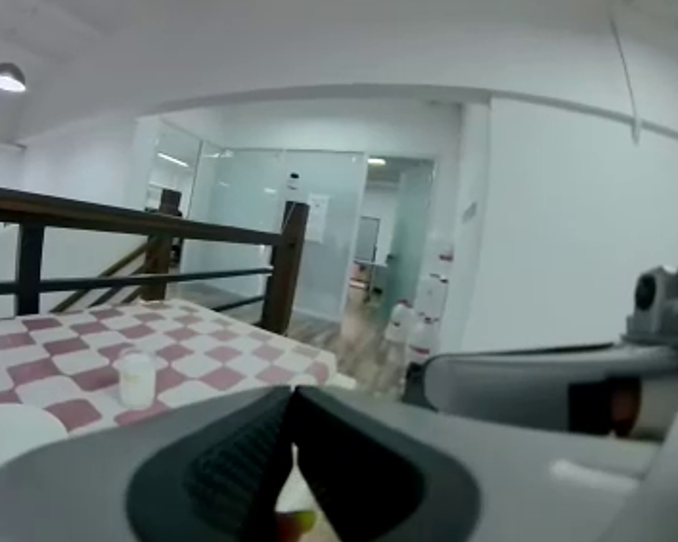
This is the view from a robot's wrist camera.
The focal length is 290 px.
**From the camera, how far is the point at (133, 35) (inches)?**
88.5 in

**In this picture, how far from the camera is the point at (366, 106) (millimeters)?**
3455 mm

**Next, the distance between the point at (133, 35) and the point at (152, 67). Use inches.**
33.5 in

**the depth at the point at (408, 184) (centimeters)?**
355.3 cm

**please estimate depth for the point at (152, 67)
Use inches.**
86.6 in

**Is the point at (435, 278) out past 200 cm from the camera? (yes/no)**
yes

